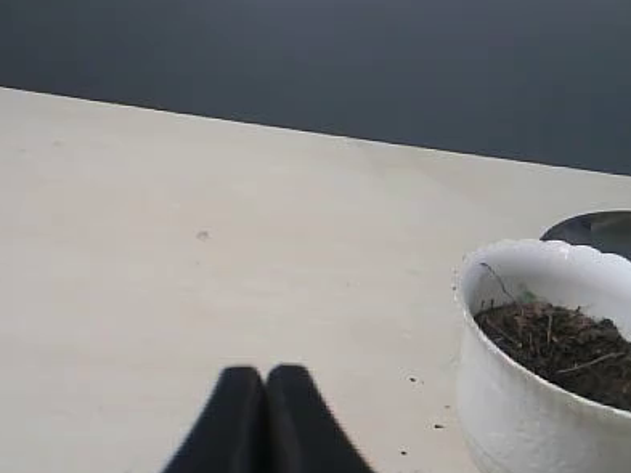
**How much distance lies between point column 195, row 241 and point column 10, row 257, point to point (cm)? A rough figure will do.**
12 cm

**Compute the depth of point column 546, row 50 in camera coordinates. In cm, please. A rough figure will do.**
100 cm

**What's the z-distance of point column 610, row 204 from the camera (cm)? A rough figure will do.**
71 cm

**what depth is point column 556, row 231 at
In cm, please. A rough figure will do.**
53 cm

